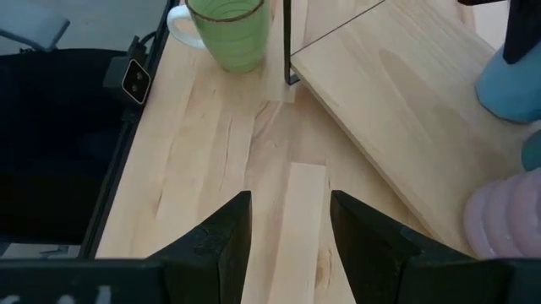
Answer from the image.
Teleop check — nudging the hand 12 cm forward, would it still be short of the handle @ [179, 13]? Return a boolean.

True

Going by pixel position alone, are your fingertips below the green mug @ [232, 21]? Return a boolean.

True.

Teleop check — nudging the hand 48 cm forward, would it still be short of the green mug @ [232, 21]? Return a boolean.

False

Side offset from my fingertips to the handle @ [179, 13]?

0.109 m left, approximately.

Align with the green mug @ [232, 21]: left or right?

Looks like left.

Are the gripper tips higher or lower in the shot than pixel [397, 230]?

In the shot, the gripper tips appear higher than pixel [397, 230].

